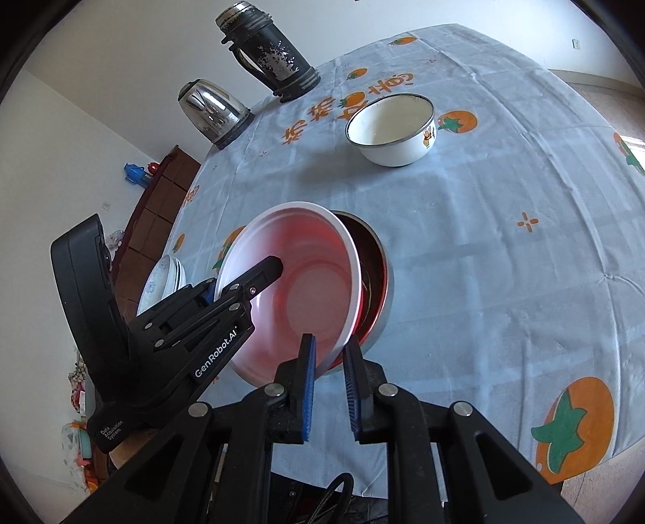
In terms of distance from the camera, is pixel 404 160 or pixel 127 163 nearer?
pixel 404 160

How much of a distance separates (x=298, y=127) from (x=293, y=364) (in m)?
0.467

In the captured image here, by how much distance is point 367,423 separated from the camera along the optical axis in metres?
0.067

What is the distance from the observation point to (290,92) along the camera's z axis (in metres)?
0.507

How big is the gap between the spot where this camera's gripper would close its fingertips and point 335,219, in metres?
0.070

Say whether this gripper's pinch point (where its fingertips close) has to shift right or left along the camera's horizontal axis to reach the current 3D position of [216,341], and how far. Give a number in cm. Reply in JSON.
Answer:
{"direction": "left", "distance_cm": 5.5}

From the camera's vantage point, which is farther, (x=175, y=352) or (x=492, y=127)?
(x=492, y=127)

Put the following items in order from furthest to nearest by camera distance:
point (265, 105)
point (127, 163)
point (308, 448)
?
1. point (127, 163)
2. point (265, 105)
3. point (308, 448)

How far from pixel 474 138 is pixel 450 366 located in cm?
24.4

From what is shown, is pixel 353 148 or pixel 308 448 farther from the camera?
pixel 353 148

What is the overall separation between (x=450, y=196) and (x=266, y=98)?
0.799 meters

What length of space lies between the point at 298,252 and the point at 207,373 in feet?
0.350

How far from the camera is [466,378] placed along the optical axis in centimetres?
14.7

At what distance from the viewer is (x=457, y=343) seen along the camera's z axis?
16.1 cm

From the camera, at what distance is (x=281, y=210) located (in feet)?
0.532

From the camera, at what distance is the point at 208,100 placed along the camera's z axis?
0.521m

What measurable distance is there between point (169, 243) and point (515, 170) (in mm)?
731

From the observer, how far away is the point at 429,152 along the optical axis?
238 millimetres

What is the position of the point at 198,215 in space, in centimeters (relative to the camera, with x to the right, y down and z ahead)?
(-30.2, -14.9, 52.3)

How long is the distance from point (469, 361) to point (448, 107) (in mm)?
316

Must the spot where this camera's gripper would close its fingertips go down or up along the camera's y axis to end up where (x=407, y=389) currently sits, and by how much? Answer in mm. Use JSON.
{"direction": "down", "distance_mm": 48}

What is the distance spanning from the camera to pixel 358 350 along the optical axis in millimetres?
104

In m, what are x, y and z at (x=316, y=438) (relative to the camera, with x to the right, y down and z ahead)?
(-0.008, 0.143, 0.187)

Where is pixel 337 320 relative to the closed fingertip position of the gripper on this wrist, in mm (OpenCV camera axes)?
(7, -9, 29)

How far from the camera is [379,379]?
89 millimetres

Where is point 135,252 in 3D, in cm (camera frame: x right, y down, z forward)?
(-159.2, -21.1, 162.4)

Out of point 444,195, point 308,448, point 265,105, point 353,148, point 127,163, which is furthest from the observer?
point 127,163
